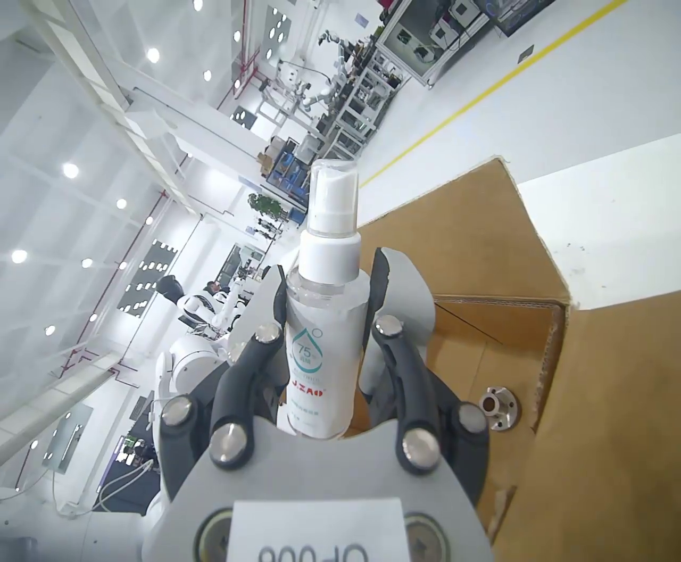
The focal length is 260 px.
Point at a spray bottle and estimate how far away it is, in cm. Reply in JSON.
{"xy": [327, 289], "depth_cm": 10.7}
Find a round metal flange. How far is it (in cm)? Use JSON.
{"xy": [497, 403], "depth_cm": 31.3}
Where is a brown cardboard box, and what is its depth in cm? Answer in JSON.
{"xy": [580, 482], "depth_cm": 11.1}
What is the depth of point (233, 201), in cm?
635.1
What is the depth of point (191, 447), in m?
0.061
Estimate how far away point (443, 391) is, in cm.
7.5
